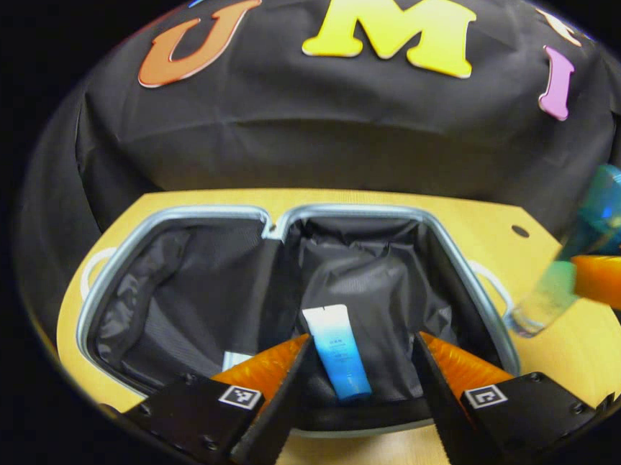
Tell me which of the surface at (x=524, y=171) and the surface at (x=282, y=311) sits nearer to the lens. Answer in JSON.
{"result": "surface at (x=282, y=311)"}

Depth-wise, how much farther is the surface at (x=327, y=88) than the surface at (x=391, y=387) in centimetres? Answer in JSON.
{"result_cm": 15.8}

Can you tell me whether the surface at (x=260, y=269) or the surface at (x=292, y=126) is closer to the camera? Answer in JSON.
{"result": "surface at (x=260, y=269)"}

Range to the surface at (x=221, y=306) in centimetres? Answer in JSON.
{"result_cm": 21.9}

Length of the straight line joining the surface at (x=327, y=88) and the surface at (x=292, y=126) in centimetres? Answer in JSON.
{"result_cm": 10.1}

